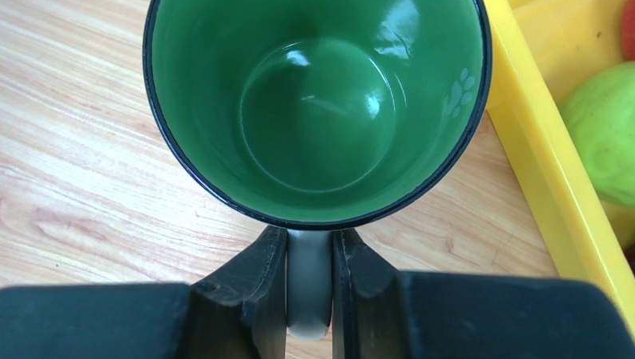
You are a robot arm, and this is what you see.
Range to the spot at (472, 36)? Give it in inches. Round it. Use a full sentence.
The spot at (472, 36) sits 4 inches from the camera.
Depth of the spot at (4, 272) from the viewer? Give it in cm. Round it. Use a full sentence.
The distance between the lens and the spot at (4, 272) is 21 centimetres.
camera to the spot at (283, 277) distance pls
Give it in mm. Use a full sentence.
The distance between the lens and the spot at (283, 277) is 103 millimetres.
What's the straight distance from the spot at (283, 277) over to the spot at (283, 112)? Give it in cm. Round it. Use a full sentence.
From the spot at (283, 277) to the spot at (283, 112) it is 8 centimetres.
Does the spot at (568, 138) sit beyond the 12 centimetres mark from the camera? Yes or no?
yes
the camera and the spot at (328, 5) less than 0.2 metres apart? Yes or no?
yes
